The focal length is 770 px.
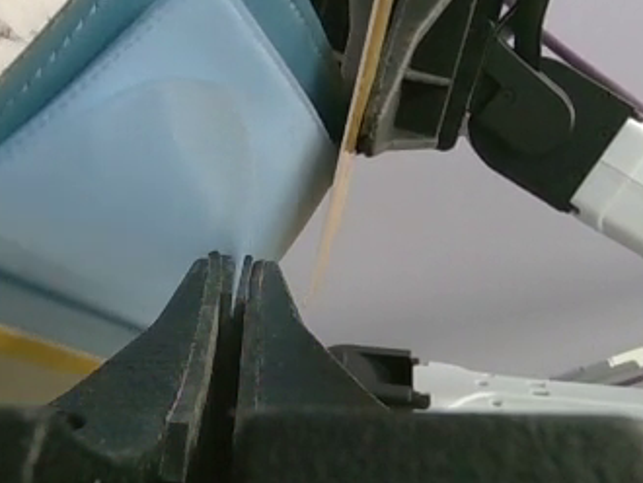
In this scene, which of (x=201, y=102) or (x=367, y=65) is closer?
(x=201, y=102)

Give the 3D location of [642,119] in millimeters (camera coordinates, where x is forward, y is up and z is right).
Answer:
(345, 55, 142)

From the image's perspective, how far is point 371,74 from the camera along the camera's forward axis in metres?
0.216

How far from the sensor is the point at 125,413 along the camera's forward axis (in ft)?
0.251

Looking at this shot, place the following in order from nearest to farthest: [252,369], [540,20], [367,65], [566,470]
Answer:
[566,470] → [252,369] → [367,65] → [540,20]

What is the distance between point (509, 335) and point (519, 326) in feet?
0.046

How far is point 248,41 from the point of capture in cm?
16.9

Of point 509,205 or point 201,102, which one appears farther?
point 509,205

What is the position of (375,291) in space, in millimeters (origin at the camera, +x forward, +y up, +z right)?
(739, -46, 50)

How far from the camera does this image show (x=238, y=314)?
4.65 inches

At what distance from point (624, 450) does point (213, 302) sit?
8.8 centimetres

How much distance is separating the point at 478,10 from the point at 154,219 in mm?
169

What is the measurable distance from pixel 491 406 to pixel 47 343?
0.315m

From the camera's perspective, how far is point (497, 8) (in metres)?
0.280

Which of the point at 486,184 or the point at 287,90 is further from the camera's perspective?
the point at 486,184

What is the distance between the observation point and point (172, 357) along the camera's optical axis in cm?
9.5

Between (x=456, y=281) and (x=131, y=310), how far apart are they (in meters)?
0.598

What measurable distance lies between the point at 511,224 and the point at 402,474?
2.275 ft

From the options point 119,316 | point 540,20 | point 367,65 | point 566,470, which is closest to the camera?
point 566,470

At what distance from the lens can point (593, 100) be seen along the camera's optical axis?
340mm

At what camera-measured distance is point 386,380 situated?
0.422 m

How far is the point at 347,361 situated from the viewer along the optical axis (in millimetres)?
425

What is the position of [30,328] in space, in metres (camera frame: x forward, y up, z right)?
(0.136, -0.016, -0.053)
